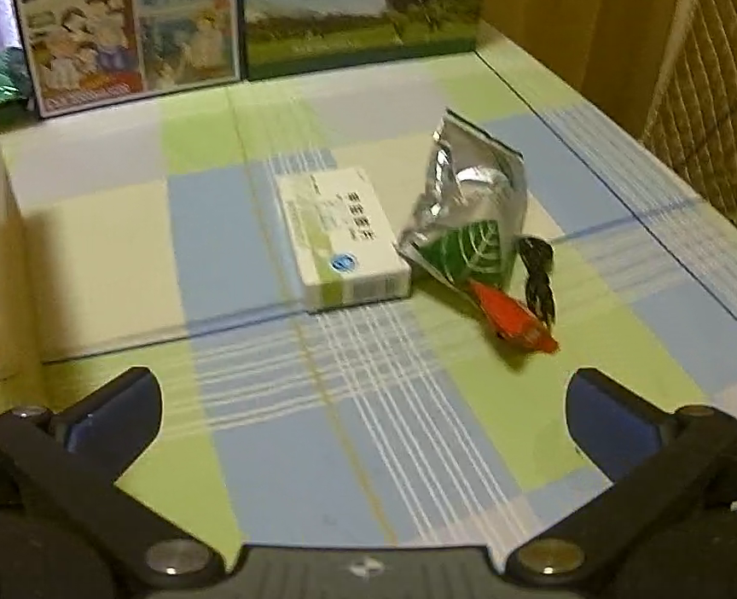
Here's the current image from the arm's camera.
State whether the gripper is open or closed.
The gripper is open, with its two jaws spread wide apart.
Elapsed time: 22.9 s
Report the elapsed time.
The elapsed time is 22.9 s.
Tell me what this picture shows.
An open gripper faces a checked cloth holding a white box, a silver foil pouch with a green leaf design, a red item and a bundled black cable, with pictures standing at the back.
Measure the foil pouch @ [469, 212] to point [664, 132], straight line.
About 0.756m.
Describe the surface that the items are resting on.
The items rest on a flat surface covered with a checked cloth in blue, green and cream.
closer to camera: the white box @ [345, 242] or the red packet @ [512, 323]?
That would be the red packet.
